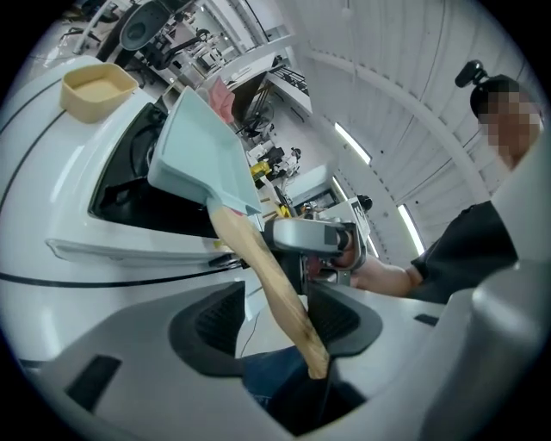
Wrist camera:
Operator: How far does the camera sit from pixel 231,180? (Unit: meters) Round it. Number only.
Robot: 0.23
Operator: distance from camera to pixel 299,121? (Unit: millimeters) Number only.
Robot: 4238
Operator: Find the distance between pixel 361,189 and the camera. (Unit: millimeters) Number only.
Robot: 3705
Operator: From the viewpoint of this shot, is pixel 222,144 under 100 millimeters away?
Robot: No.
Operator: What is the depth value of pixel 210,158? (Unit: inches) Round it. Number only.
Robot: 8
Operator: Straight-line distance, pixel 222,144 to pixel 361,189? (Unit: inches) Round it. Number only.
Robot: 180
